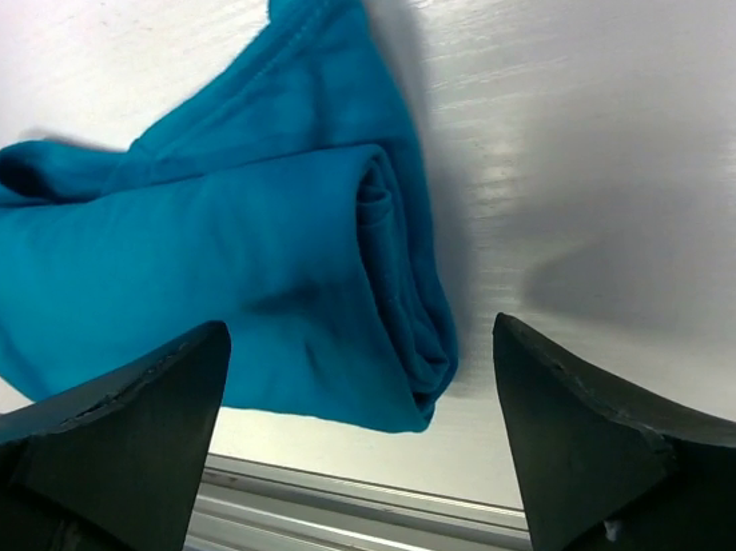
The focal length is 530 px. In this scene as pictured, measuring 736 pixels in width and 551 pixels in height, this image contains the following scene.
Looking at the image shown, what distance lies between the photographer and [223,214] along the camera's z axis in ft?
0.48

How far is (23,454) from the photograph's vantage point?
0.07m

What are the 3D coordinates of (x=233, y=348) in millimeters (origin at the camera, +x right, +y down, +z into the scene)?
(-42, 23, 164)

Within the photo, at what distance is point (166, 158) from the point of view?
17.4 centimetres

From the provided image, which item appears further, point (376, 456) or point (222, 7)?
point (376, 456)

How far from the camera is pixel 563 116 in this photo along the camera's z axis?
0.412 ft

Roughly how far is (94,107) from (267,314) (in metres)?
0.11

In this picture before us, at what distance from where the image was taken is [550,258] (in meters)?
0.14

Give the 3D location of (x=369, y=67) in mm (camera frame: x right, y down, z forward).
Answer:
(0, -53, 133)

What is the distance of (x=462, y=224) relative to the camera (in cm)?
15.2

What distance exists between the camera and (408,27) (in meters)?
0.13

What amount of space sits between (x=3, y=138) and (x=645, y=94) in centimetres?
25.3

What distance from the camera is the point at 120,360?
18.9cm

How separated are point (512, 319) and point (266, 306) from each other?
0.222 ft

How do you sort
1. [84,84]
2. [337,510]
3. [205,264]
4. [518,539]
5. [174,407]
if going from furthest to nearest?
[337,510], [518,539], [84,84], [205,264], [174,407]

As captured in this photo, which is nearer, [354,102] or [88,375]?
[354,102]

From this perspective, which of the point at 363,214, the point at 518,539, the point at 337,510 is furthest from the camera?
the point at 337,510

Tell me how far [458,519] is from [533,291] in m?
0.12

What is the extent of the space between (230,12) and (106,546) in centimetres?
13.7

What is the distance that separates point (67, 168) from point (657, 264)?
0.703ft

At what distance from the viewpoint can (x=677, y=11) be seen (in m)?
0.10

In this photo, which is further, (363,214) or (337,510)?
(337,510)

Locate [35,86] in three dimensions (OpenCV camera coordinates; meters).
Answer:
(-0.130, -0.074, 0.205)
